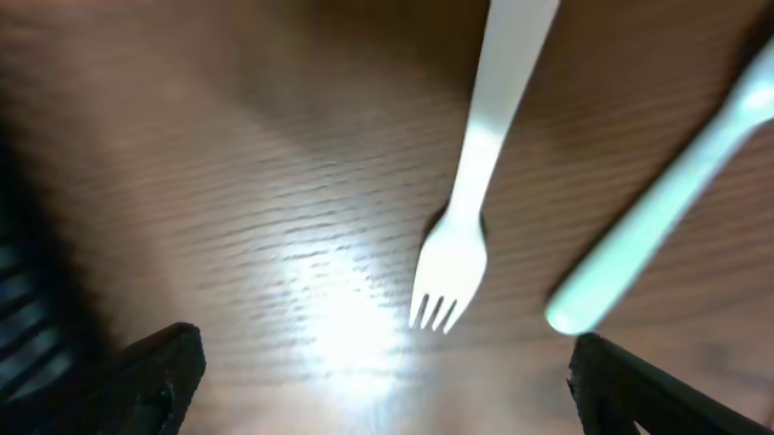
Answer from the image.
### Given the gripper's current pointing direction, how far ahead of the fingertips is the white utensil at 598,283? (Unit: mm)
62mm

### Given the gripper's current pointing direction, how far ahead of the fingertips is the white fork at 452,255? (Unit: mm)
71mm

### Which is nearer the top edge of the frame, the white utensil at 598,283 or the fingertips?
the white utensil at 598,283

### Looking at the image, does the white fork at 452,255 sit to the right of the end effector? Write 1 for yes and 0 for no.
1

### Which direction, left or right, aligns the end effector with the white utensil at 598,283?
right

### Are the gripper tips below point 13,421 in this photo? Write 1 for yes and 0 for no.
0

